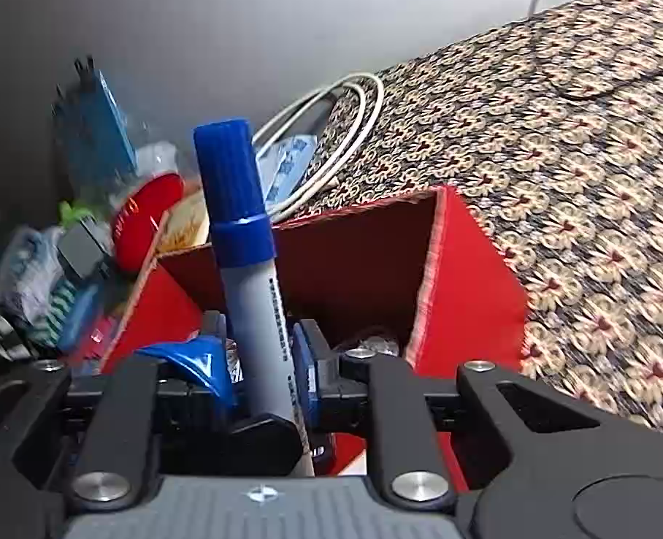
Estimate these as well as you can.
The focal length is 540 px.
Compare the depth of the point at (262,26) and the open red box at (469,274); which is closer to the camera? The open red box at (469,274)
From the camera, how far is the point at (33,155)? About 47.5 inches
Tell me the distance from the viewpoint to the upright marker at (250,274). About 4.7 inches
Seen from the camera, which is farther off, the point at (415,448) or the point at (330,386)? The point at (330,386)
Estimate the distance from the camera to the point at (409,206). About 12.7 inches
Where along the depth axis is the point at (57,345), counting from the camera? About 32.6 inches
